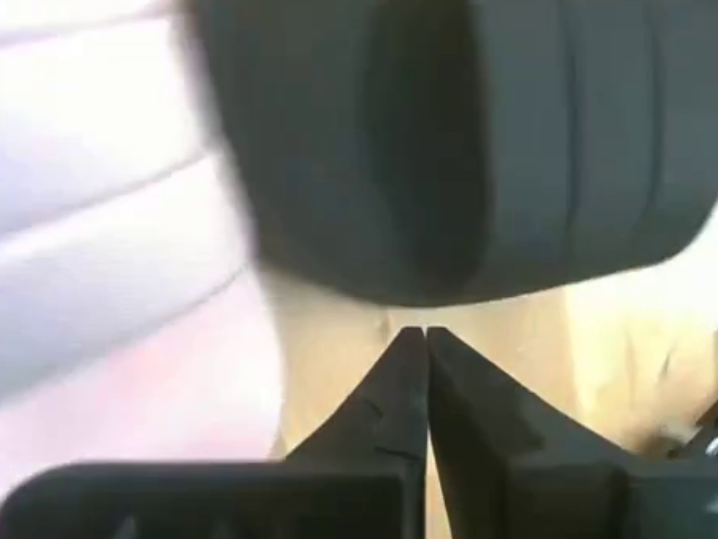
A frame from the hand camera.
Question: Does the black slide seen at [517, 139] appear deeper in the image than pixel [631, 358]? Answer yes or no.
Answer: No.

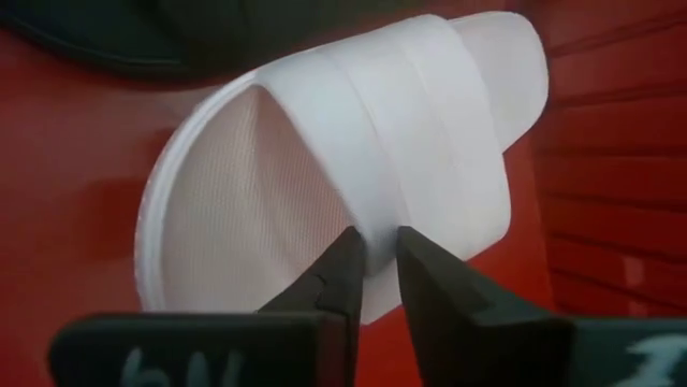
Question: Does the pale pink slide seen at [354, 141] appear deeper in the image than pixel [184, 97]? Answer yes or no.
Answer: No.

